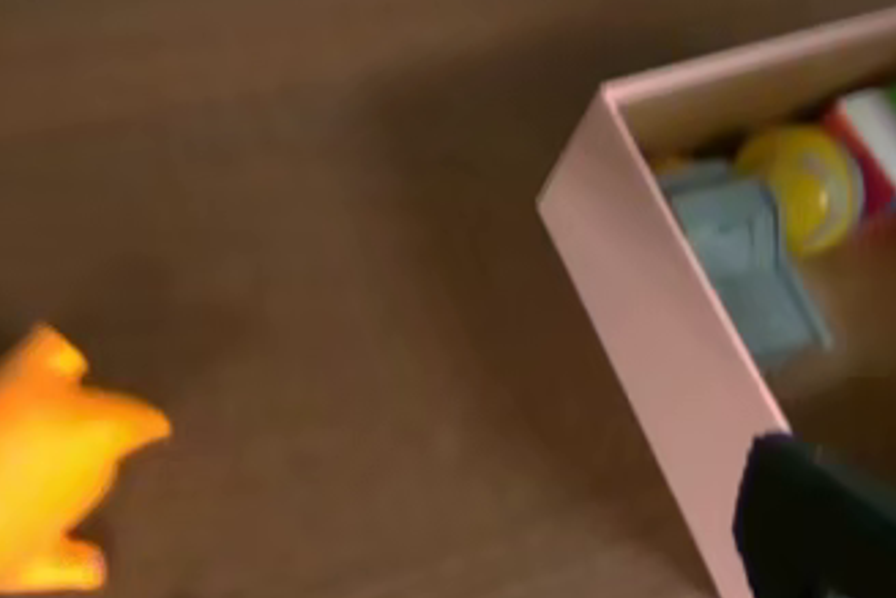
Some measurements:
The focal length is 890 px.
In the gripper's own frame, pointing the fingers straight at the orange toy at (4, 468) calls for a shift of 11.2 cm to the left and 15.8 cm down.
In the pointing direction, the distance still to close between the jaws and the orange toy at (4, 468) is 16.2 cm.
